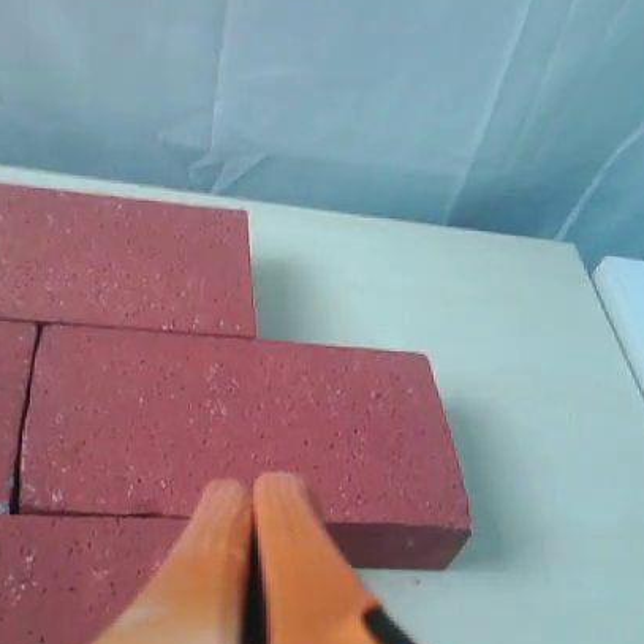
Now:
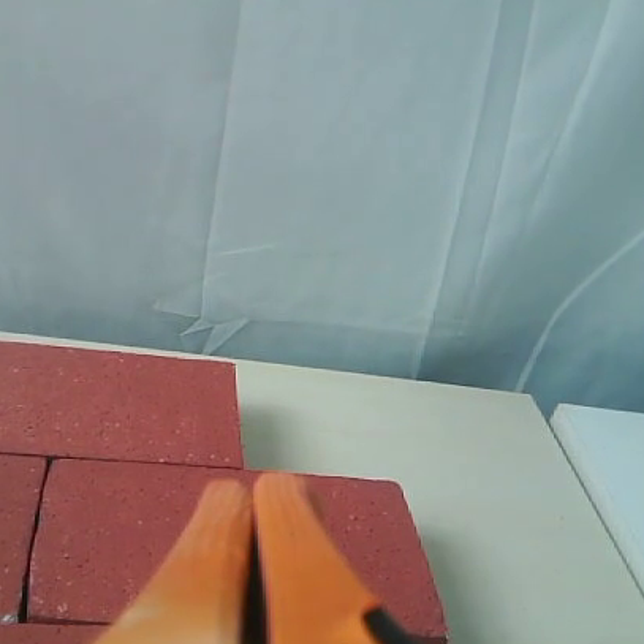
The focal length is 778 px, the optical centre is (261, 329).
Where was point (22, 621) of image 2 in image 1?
[14, 512]
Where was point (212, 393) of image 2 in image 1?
[222, 247]
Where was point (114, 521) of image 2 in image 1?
[113, 399]
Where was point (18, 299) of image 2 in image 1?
[3, 125]
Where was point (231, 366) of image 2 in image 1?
[244, 214]
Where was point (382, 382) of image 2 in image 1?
[411, 230]
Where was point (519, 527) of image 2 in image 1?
[551, 398]
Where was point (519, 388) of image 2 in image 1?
[562, 235]
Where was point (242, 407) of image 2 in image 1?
[255, 262]
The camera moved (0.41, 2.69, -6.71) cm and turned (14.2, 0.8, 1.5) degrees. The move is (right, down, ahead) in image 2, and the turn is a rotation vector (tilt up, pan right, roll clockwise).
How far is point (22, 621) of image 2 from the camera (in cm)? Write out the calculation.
Match in image 1: (14, 512)
Lens distortion: small
With the camera's turn undone = (14, 512) rotated by (-14.2, -0.8, -1.5) degrees = (-15, 742)
Shift in y = 742 - 621 = 121 px
Pixels from centre = 742 - 329 = 413 px
Depth = (focal length * move down - pixels from centre * move ahead) / shift = (778 * 2.69 - 413 * (-6.71)) / 121 = (2092.82 - (-2771.23)) / 121 = 4864.05 / 121 = 40.2 cm
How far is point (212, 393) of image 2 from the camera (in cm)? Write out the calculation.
Match in image 1: (222, 247)
Lens distortion: small
With the camera's turn undone = (222, 247) rotated by (-14.2, -0.8, -1.5) degrees = (211, 442)
Shift in y = 442 - 393 = 49 px
Pixels from centre = 442 - 329 = 113 px
Depth = (focal length * move down - pixels from centre * move ahead) / shift = (778 * 2.69 - 113 * (-6.71)) / 49 = (2092.82 - (-758.23)) / 49 = 2851.05 / 49 = 58.2 cm
